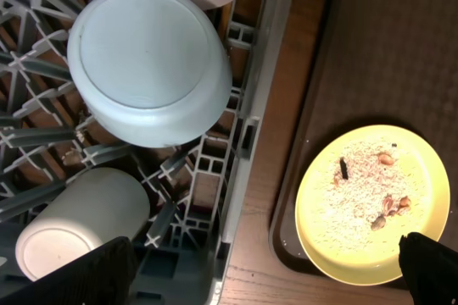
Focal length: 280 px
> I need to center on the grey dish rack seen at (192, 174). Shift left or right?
From what I can see, left.
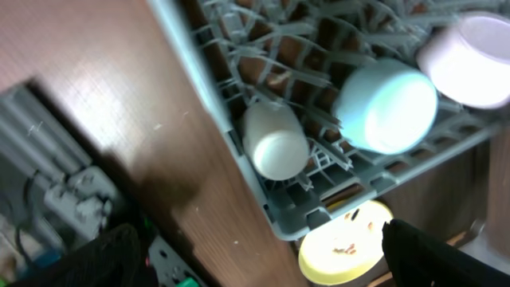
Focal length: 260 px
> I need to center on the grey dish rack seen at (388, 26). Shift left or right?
From what I can see, right.
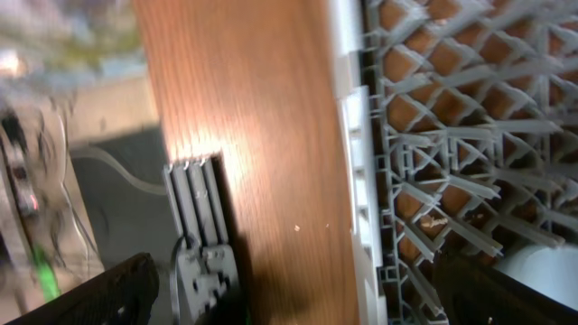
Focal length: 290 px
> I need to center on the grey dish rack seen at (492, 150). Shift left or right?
From what I can see, right.
